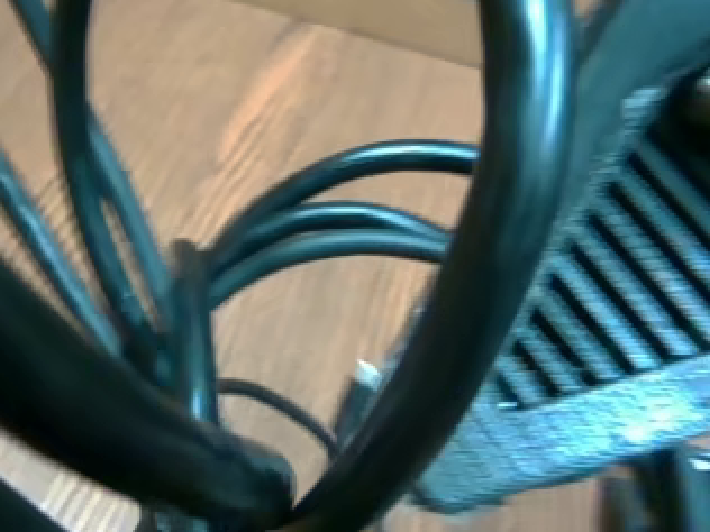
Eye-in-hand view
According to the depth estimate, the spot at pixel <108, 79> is 67.6 cm from the camera.
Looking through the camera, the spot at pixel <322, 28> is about 80.5 cm away.
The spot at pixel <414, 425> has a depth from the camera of 6.9 cm.
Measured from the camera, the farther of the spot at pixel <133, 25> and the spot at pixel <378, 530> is the spot at pixel <133, 25>.
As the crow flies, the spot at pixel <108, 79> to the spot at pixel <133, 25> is 9.2 cm.
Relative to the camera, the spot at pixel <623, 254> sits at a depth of 9.9 cm.
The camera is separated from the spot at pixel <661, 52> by 9.9 cm.
